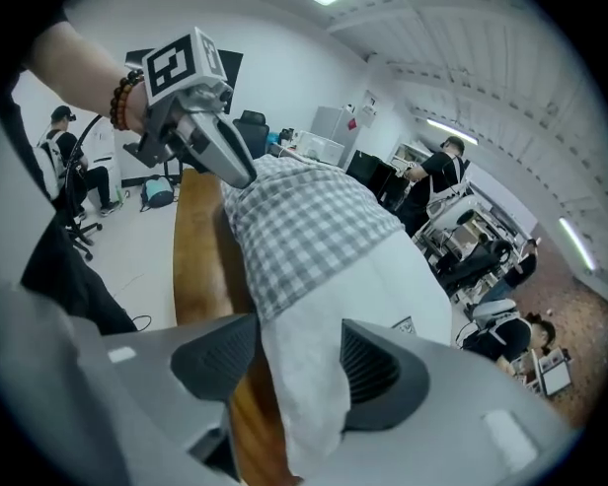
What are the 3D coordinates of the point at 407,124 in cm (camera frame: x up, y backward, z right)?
(263.3, -248.7, 232.0)

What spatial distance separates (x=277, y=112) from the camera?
62.52 inches

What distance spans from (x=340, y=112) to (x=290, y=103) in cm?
65.8

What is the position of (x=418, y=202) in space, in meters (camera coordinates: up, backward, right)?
(0.326, -1.050, 0.927)

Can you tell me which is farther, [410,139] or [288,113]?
[410,139]

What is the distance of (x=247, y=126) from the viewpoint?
1461 mm

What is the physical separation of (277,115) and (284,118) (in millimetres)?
105

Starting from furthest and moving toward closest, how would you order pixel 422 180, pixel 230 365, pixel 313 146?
pixel 313 146
pixel 422 180
pixel 230 365

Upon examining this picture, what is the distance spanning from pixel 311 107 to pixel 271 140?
31.19 inches

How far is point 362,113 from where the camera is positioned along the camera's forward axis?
6.337 ft

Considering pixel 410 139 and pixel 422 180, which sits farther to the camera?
pixel 410 139

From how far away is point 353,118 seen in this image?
1641 mm

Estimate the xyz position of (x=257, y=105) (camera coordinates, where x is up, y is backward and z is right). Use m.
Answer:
(1.683, -1.428, -0.565)

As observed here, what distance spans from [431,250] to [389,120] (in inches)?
112.80

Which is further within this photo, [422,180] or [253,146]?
[253,146]

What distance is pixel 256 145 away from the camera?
5.356 feet

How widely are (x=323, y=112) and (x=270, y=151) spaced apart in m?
0.924

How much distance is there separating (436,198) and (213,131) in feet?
4.471

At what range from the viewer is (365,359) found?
0.209 feet

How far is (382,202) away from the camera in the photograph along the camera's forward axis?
207.7 centimetres

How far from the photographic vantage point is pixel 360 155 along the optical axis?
1.453 meters

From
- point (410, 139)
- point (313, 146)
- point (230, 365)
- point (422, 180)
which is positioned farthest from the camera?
point (410, 139)

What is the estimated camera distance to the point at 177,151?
0.144m
